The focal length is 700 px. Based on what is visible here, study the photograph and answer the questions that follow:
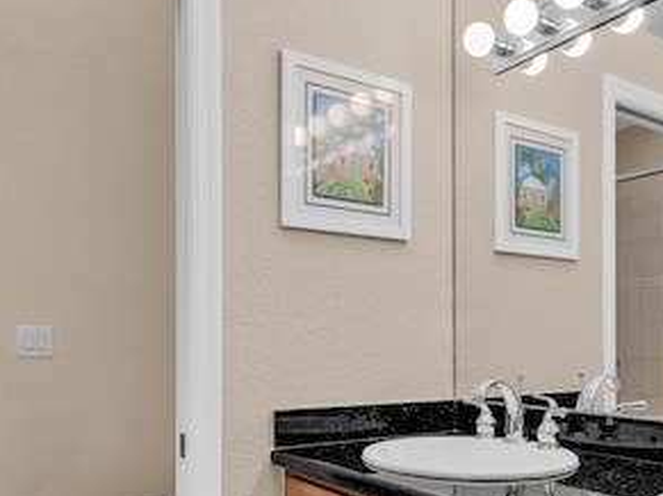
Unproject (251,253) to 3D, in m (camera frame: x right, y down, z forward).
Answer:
(-0.17, 0.02, 1.68)

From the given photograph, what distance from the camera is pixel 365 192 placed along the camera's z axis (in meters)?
1.84

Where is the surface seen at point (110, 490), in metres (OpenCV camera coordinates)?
(-0.88, 0.99, 2.92)

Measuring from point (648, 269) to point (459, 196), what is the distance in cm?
60

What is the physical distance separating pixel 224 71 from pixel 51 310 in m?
1.62

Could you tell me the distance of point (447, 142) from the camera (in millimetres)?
2000

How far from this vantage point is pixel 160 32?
3271mm

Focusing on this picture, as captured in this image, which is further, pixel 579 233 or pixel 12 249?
pixel 12 249

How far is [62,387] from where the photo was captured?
2.90m

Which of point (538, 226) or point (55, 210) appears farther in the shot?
point (55, 210)

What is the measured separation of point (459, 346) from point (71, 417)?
1.72m

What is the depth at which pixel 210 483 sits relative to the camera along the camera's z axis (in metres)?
1.55

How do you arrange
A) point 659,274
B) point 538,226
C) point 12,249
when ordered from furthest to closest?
point 12,249 > point 538,226 > point 659,274

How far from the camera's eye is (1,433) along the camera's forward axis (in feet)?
9.11

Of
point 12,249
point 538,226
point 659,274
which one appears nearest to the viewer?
point 659,274

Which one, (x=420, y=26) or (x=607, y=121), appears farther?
(x=420, y=26)

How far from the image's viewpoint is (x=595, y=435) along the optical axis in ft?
5.04

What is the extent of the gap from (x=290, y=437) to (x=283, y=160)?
66 cm

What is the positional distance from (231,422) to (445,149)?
0.95 m

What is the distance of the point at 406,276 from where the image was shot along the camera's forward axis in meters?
1.89

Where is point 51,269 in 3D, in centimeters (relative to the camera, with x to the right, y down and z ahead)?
(-107, 10, 294)

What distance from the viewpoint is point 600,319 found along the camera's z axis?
5.36 ft

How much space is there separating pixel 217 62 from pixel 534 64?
0.81 meters
